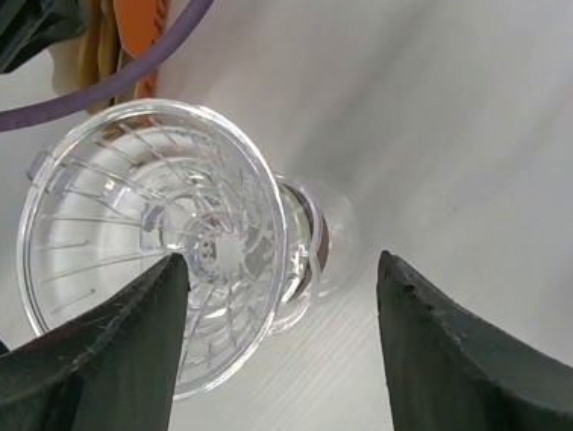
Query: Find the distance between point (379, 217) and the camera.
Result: 39.2 centimetres.
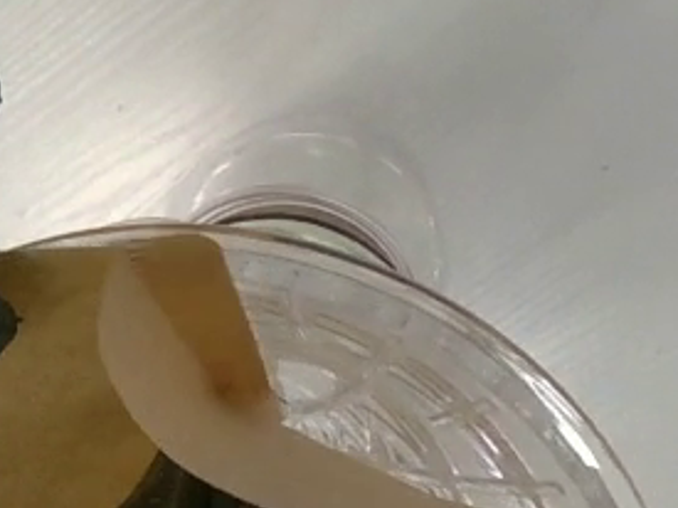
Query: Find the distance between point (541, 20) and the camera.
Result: 28.8 centimetres.
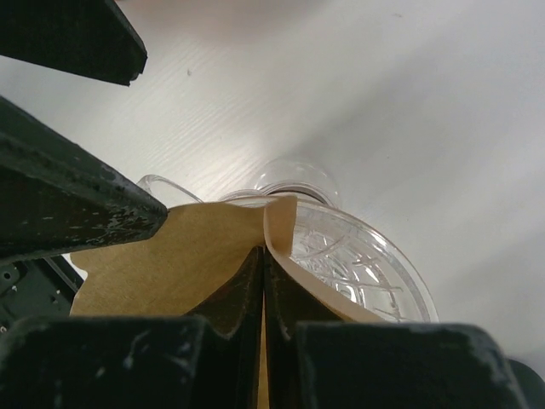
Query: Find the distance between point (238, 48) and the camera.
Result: 27.8 centimetres.
